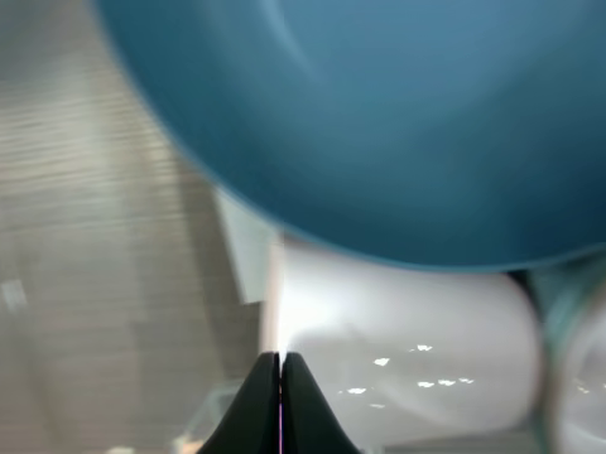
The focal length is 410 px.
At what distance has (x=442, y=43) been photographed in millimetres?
156

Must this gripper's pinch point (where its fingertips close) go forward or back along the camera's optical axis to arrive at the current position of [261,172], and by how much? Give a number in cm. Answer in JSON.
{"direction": "forward", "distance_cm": 3.8}

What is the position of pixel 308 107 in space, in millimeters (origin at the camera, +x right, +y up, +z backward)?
(2, 45, -155)

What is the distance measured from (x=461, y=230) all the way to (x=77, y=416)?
0.659 ft

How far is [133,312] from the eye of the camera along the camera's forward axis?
7.50 inches

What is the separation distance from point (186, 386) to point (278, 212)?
4.78 inches

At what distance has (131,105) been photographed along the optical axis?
17.6 cm

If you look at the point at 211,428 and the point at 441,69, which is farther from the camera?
the point at 211,428

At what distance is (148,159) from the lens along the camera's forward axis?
0.18m

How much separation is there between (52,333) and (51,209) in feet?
0.20

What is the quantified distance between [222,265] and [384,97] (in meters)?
0.10

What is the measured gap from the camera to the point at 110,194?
0.18 metres

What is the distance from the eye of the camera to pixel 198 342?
192 millimetres

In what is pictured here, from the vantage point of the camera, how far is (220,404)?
197 millimetres

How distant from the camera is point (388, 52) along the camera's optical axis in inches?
6.15

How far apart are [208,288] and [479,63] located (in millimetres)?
146

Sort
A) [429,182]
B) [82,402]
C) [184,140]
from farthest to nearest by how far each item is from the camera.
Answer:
[82,402]
[429,182]
[184,140]

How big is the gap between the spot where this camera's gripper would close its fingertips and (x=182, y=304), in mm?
108

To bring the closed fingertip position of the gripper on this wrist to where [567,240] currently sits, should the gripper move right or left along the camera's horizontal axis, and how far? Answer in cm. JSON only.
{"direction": "right", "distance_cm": 8.0}

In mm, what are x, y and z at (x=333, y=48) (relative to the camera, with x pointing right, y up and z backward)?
(12, 68, -156)

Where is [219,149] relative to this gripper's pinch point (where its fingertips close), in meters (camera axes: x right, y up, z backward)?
(-0.021, 0.058, -0.029)

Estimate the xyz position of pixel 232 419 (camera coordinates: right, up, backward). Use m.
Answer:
(-0.011, -0.030, -0.063)

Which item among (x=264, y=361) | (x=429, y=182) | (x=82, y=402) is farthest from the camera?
(x=82, y=402)

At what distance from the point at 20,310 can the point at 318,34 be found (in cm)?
18.6

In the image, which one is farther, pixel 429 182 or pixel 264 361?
pixel 429 182

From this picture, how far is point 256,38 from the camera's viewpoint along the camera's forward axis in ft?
0.50

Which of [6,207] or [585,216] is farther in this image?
[6,207]
